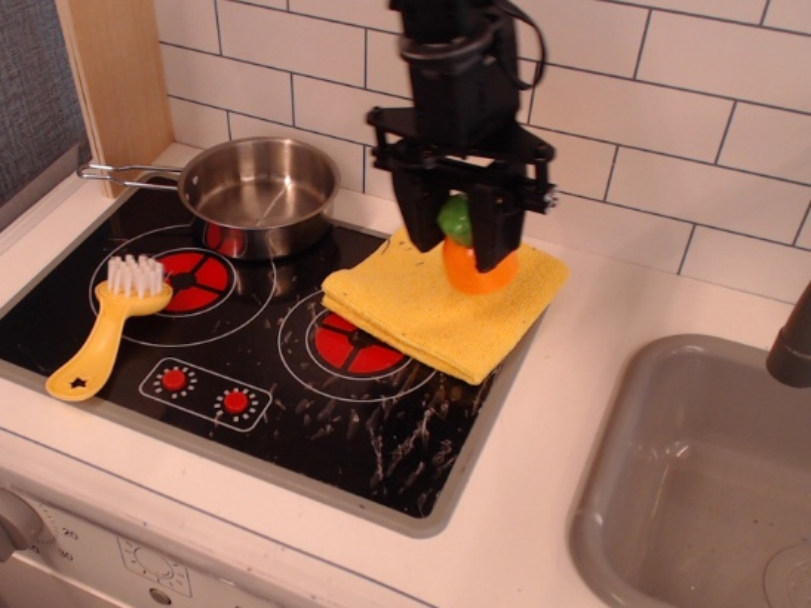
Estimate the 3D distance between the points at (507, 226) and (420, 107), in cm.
7.2
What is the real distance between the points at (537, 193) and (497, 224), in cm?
2.4
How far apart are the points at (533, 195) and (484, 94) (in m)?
0.050
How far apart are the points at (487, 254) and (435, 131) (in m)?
0.062
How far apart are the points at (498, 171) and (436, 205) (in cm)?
6.0
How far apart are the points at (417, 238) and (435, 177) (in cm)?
3.5
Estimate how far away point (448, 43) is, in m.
0.374
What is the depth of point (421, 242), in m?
0.456
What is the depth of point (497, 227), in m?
0.409
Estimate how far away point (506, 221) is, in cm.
42.9
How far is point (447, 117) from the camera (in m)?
0.394
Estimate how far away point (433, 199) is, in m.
0.450
